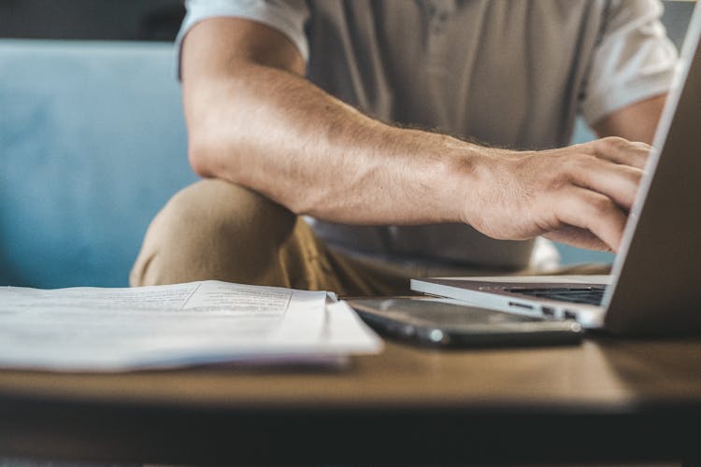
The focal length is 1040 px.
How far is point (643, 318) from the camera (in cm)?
61.7
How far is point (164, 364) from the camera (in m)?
0.501
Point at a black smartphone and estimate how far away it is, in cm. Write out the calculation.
Pixel: (460, 324)
Opposite edges: (348, 302), (581, 337)
Size in the image = √((581 - 348)² + (337 - 302)²) = 236 px
Actual size ≈ 13.5 cm
Distance = focal length · actual size / size in the image = 1040 · 13.5 / 236 = 59.5 cm
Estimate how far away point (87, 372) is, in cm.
49.7
